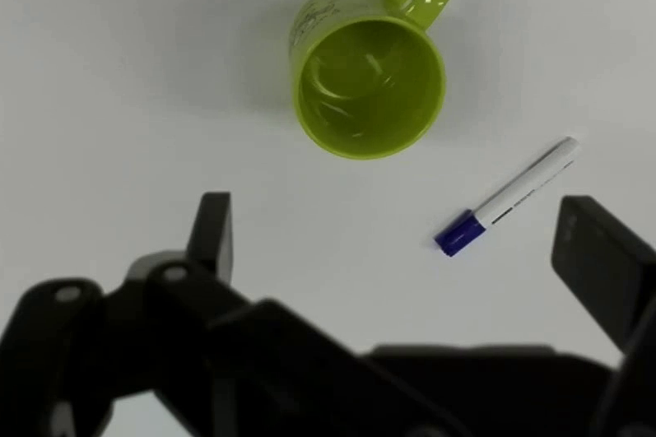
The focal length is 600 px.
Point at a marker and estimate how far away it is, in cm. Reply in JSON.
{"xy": [476, 220], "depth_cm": 47.4}
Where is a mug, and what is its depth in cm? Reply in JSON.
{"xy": [363, 53], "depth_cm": 42.0}
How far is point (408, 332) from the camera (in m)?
0.54
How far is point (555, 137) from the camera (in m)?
0.46
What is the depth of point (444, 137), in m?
0.46
